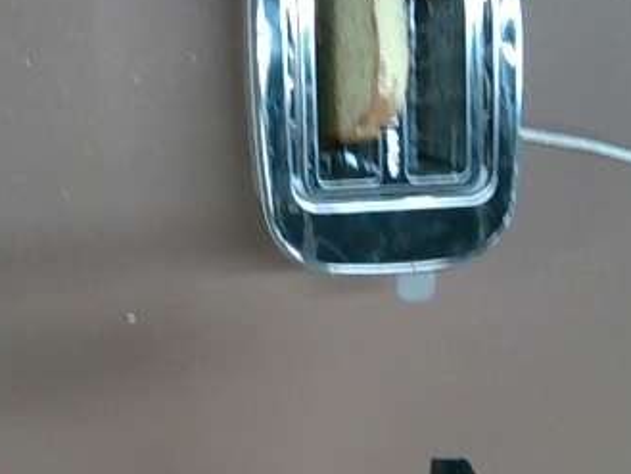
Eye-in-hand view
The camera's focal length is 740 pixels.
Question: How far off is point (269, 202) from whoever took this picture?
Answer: 16.9 in from the camera.

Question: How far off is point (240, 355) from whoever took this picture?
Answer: 24.5 in from the camera.

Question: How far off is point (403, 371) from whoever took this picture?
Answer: 25.3 in from the camera.

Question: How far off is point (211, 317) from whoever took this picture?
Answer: 24.2 in from the camera.

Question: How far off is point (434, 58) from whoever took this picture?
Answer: 18.4 in from the camera.

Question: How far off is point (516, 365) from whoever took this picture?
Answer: 25.8 in from the camera.

